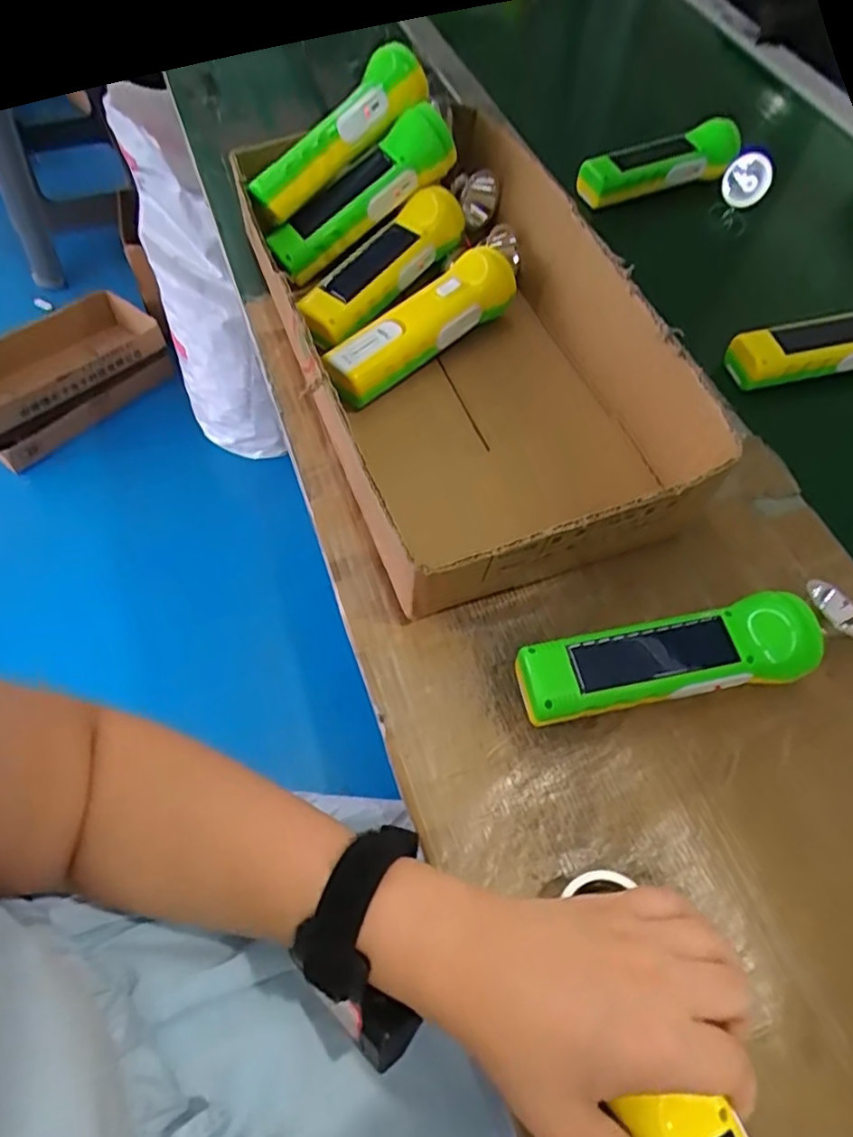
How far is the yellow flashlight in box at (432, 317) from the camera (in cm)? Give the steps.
Endpoints: (337, 389), (512, 261)
True size: about 16.4 cm
Apparent size = sqrt((512 - 337)^2 + (389 - 261)^2) = 217 px
Focal length: about 630 px
Distance = focal length * true size / apparent size = 630 * 16.4 / 217 = 47.6 cm
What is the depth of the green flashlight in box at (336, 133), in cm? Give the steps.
Endpoints: (254, 203), (418, 60)
True size: about 17.6 cm
Apparent size = sqrt((418 - 254)^2 + (203 - 60)^2) = 218 px
Distance = focal length * true size / apparent size = 630 * 17.6 / 218 = 50.9 cm
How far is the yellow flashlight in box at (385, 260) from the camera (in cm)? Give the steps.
Endpoints: (311, 336), (492, 174)
True size: about 19.4 cm
Apparent size = sqrt((492 - 311)^2 + (336 - 174)^2) = 243 px
Distance = focal length * true size / apparent size = 630 * 19.4 / 243 = 50.3 cm
